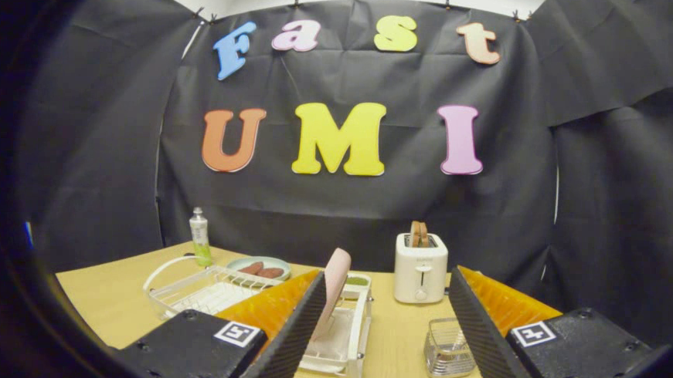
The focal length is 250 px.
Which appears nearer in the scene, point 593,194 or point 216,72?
point 593,194

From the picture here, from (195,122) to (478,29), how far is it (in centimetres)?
144.2

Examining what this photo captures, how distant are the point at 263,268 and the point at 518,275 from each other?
3.259 ft

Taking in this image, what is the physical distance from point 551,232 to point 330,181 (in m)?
0.953

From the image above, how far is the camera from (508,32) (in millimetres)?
744

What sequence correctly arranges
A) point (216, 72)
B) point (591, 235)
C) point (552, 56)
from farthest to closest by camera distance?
point (216, 72) → point (552, 56) → point (591, 235)

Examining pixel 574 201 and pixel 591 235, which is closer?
pixel 591 235

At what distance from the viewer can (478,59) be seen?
0.807m

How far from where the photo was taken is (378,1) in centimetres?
87.7

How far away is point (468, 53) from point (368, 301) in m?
1.132

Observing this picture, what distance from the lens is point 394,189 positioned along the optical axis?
89.6cm

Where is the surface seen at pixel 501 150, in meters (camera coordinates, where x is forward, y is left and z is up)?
(0.813, -0.643, 0.169)

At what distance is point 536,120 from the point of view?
0.738m

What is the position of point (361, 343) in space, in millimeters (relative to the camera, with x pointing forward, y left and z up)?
(375, -25, -331)

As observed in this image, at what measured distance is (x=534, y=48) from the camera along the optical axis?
0.691 meters

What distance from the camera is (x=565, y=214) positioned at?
2.137ft

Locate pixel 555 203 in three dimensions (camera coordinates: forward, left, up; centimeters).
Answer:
(71.7, -87.4, -8.7)

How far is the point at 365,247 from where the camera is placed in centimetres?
91.1

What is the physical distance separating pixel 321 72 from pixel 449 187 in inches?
29.34

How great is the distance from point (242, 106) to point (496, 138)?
108.4cm

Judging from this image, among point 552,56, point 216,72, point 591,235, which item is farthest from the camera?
point 216,72

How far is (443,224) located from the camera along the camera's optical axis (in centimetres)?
87.0
